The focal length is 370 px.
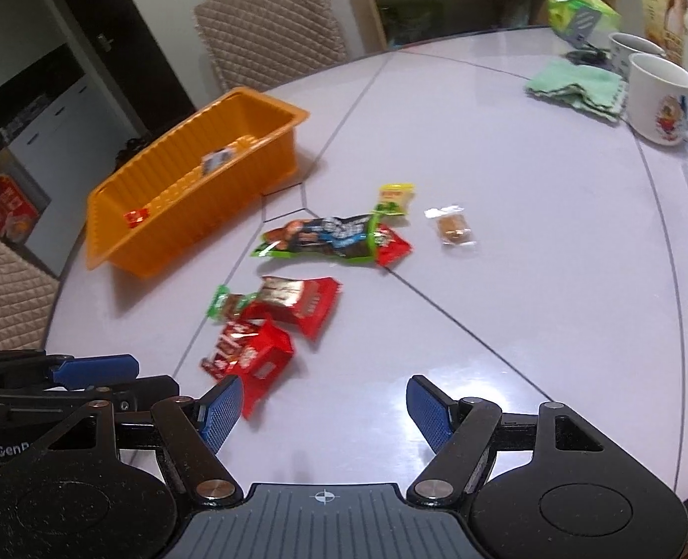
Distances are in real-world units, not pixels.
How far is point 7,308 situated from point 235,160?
0.872 m

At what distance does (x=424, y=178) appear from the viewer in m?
0.339

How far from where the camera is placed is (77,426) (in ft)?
0.217

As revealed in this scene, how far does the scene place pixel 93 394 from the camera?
0.133 metres

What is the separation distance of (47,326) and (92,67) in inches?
117.46

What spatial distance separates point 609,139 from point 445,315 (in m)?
0.289

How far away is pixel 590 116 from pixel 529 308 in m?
0.289

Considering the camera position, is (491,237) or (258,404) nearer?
(258,404)

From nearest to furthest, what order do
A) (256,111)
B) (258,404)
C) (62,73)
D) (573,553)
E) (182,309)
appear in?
(573,553) → (258,404) → (182,309) → (256,111) → (62,73)

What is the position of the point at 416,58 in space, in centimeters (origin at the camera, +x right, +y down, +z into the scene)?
(12.4, -36.7, 53.3)

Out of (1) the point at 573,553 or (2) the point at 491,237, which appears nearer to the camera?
(1) the point at 573,553

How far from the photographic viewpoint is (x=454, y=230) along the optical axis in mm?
276

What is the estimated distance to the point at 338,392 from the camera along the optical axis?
0.238 m

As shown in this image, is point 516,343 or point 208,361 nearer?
point 516,343

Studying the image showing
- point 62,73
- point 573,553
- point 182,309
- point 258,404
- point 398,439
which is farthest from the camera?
point 62,73

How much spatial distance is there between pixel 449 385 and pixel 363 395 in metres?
0.055

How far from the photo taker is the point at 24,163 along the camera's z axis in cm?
153.6

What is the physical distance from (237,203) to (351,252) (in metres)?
0.164

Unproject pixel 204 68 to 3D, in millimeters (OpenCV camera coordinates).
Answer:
(-539, -844, 1235)

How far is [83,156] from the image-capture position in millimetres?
2084

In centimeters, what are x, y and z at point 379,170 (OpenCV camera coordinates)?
(3.7, -11.0, 36.6)

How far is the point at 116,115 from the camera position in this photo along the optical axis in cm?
249.9

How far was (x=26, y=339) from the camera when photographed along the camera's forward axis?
715 millimetres
